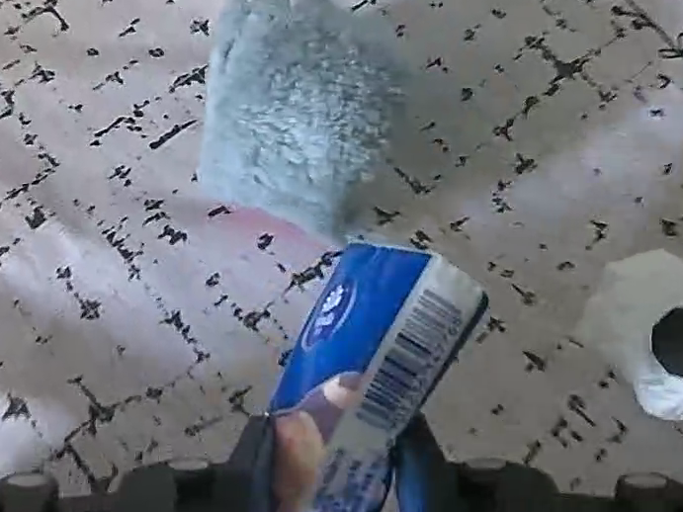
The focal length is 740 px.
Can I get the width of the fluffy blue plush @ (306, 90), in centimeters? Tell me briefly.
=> Approximately 6.0 cm.
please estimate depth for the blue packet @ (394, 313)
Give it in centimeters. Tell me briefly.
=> Estimated at 14.1 cm.
